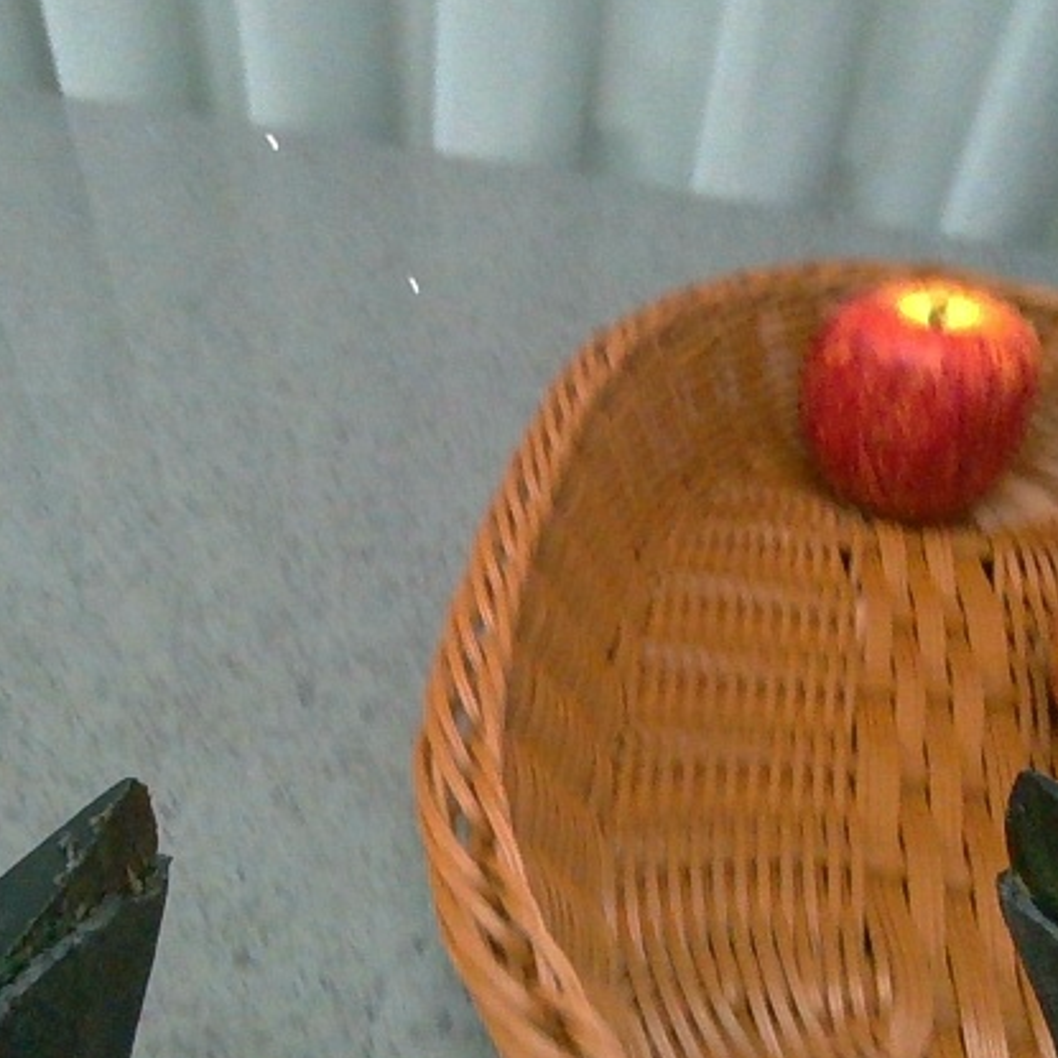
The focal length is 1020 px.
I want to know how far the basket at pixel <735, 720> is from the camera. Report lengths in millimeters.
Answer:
274
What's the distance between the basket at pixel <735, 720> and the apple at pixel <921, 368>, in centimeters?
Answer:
11.8
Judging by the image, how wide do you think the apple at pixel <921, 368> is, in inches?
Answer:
2.8
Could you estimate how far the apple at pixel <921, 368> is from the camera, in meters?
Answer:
0.294
